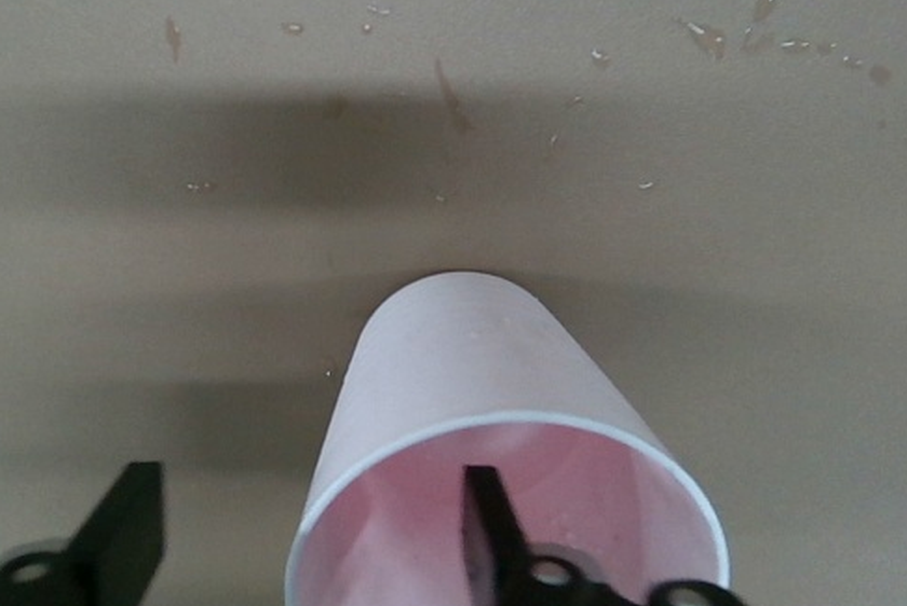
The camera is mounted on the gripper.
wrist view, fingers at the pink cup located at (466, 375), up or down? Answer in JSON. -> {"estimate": "up"}
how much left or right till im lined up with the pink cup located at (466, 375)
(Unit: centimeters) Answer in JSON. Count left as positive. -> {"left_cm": -3.0}
